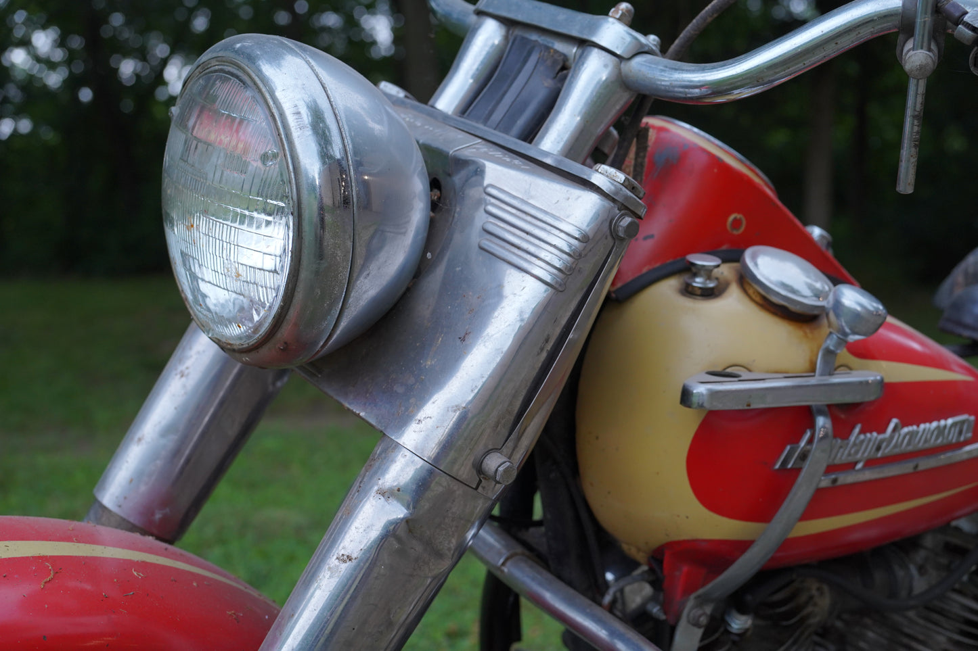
What is the distance between the camera and the front fork at 407,386 in centimetres? Tell me briefly.
Answer:
Approximately 80.9 centimetres.
need width of the chrome headlight housing
I need it in centimetres. Tell me briefly.
Answer:
Close to 19.6 centimetres.
So how long's the chrome fuel cap at 786,280 in centimetres? Tell me briefly.
Answer:
It's 6.8 centimetres long.
Can I get the width of the front fork at 407,386 in centimetres? Tell me briefly.
Answer:
I'd estimate 21.5 centimetres.
Quick one: the chrome fork cover or the chrome fuel cap at 786,280, which is farther out from the camera? Tell me briefly.
Answer:
The more distant is the chrome fuel cap.
What's the depth to the chrome headlight housing in centimetres? Tell me briefly.
Answer:
Maybe 77.1 centimetres.
